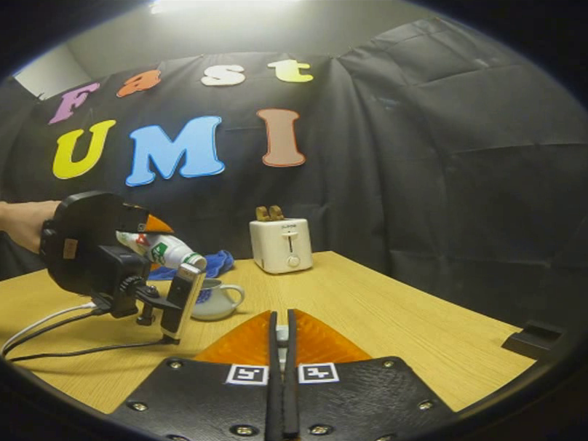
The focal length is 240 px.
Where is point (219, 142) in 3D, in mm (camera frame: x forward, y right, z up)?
(736, -251, 311)

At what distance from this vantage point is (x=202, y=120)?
73.6 centimetres

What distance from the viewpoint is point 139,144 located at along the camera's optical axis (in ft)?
2.168

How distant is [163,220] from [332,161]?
647 mm

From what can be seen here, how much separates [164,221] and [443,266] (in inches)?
36.01

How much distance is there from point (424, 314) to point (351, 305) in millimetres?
124

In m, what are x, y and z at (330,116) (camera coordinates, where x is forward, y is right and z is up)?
(0.860, 0.160, 0.478)

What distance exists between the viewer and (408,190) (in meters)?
0.714

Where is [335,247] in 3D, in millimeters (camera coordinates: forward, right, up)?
(839, 152, -109)

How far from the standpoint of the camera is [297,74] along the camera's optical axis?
90.4 cm

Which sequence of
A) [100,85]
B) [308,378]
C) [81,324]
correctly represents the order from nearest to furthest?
[308,378]
[81,324]
[100,85]

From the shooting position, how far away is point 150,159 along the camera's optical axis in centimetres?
66.5

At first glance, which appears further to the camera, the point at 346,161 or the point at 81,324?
the point at 346,161

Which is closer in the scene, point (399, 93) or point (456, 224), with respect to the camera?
point (456, 224)

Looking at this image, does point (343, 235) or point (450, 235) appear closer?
point (450, 235)

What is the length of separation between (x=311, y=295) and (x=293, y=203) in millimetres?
461

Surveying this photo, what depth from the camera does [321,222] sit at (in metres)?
0.833

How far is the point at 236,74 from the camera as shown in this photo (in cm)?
84.7

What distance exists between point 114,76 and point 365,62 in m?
1.272

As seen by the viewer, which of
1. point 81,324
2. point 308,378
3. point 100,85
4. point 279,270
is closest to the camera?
point 308,378

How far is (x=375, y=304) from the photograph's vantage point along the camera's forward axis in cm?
34.5

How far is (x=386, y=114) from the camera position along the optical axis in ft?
2.485

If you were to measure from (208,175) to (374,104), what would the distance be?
2.345ft
